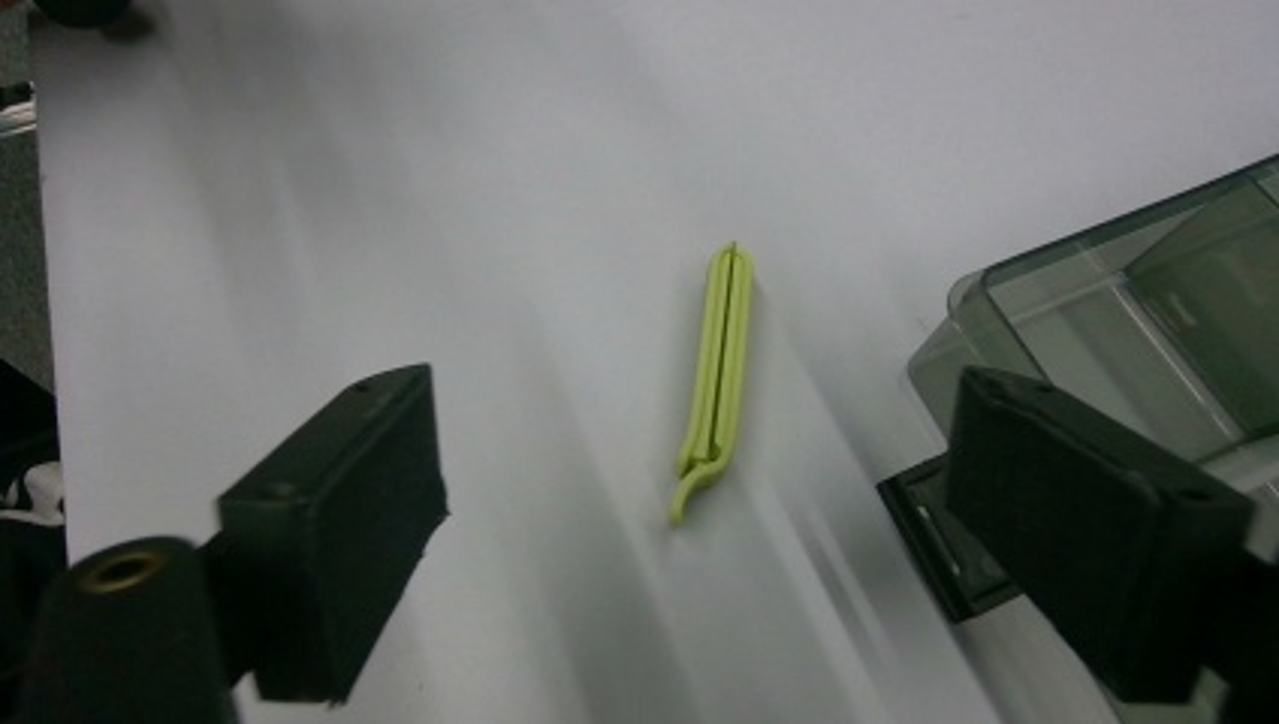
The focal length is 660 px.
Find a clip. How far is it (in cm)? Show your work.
Position in the image: (716, 375)
Opposite edges: (695, 381), (743, 389)
Span in the image = √((743 − 695)² + (389 − 381)²) = 49 px
Physical span ≈ 1.0 cm
Distance from the camera = focal length × physical span ÷ span in the image = 660 × 1.0 ÷ 49 = 13.5 cm
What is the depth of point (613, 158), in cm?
18.0
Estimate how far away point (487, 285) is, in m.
0.164
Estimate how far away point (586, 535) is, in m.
0.141
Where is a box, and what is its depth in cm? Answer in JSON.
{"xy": [1147, 318], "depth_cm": 15.8}
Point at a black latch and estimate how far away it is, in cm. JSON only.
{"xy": [945, 535], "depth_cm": 11.7}
